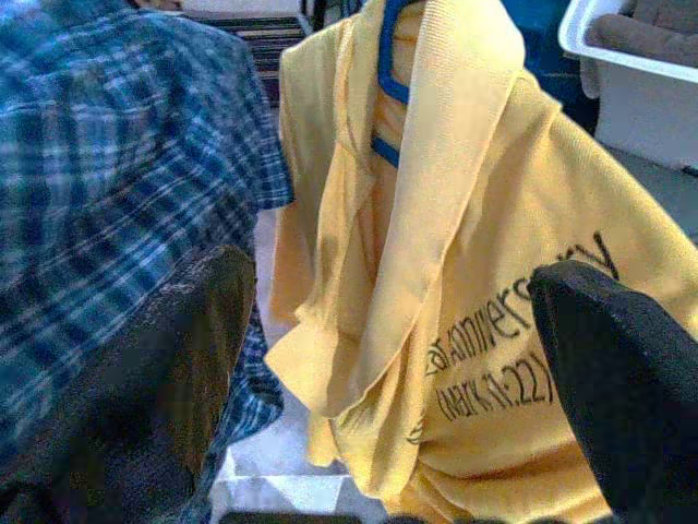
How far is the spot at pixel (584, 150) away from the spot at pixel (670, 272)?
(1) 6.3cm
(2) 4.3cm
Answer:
1
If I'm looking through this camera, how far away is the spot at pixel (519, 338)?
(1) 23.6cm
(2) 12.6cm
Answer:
1
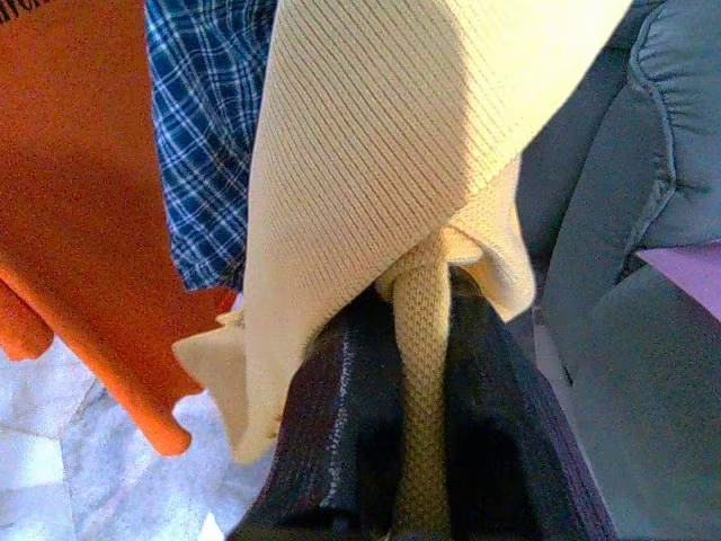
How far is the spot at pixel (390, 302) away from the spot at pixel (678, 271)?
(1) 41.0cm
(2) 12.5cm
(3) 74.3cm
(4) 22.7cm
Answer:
1
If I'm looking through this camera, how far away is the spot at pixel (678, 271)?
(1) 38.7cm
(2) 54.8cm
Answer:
1
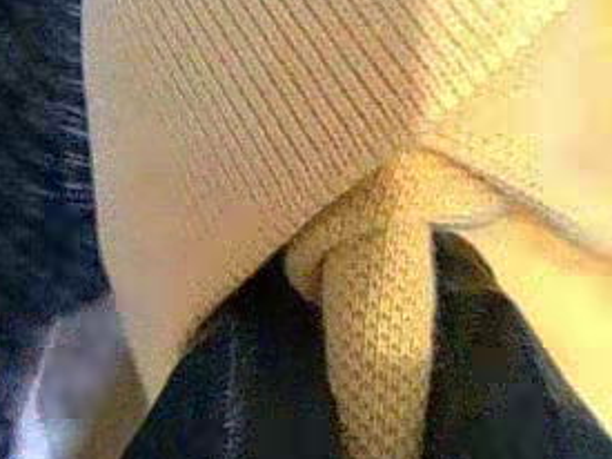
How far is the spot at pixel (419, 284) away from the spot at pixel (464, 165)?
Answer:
1.2cm.
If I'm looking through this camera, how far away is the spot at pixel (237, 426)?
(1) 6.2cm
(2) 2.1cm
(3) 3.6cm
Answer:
1
